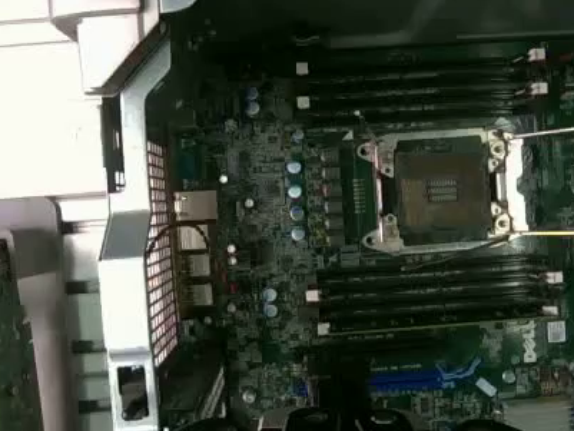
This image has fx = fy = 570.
**Question:** Let me know the depth of the gpu near x=5, y=390. Tell me briefly.
**Answer:** Approximately 31.0 centimeters.

**Question:** Which one is farther, camera-wise: the spot at x=3, y=271 or the spot at x=2, y=205? Tell me briefly.
**Answer:** That would be the spot at x=2, y=205.

**Question:** How far away does the spot at x=272, y=365 sit from the point where this was shot? Tell me briefly.
**Answer:** 35.4 centimeters or so.

**Question:** The spot at x=116, y=411 further away than the spot at x=265, y=72? Reply YES or NO.
**Answer:** NO

**Question:** How far do you reckon the spot at x=3, y=271 is from the gpu near x=5, y=390? Tell me briefly.
**Answer:** Close to 6.5 centimeters.

**Question:** depth of the spot at x=219, y=248
Tell me briefly.
**Answer:** 34.8 centimeters, roughly.

**Question:** i need the depth for the spot at x=385, y=385
Tell me briefly.
**Answer:** It's 35.1 centimeters away.

